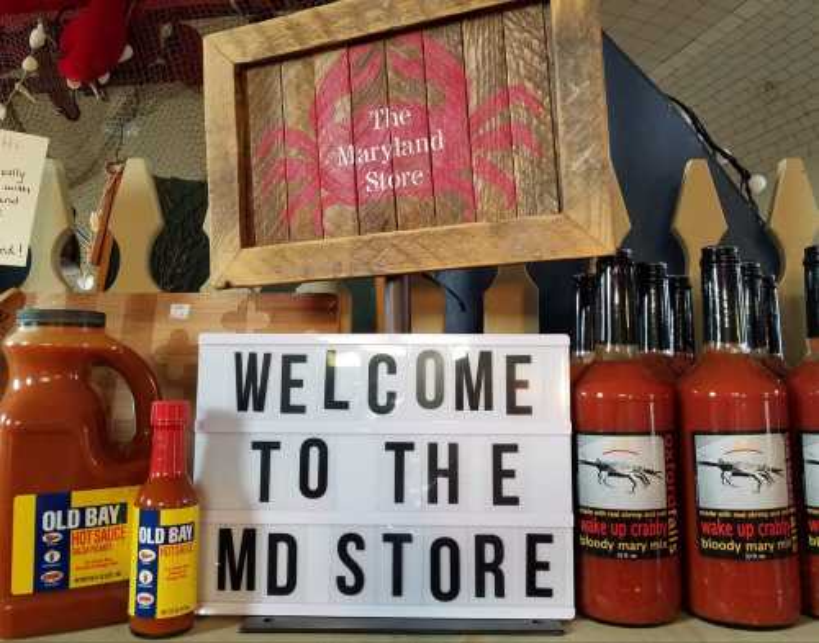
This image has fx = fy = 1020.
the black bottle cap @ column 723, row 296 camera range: 80 cm
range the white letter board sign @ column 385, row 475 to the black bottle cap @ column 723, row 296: 30 cm
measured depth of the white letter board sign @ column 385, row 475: 80 cm
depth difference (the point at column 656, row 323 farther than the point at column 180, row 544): 13 cm
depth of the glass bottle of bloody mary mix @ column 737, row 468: 77 cm
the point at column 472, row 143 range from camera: 81 cm
